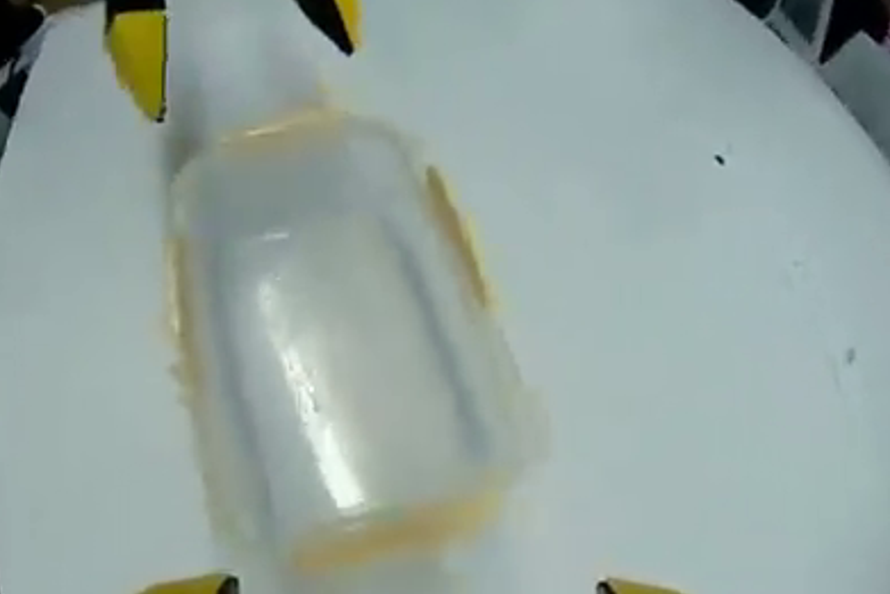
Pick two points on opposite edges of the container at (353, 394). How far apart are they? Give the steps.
True span ≈ 16.3 cm
Edge pixels: (181, 371), (488, 303)
Apparent span = √((488 - 181)² + (371 - 303)²) = 314 px
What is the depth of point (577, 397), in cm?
23.6
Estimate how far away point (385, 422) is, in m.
0.223
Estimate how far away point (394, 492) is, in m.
0.210
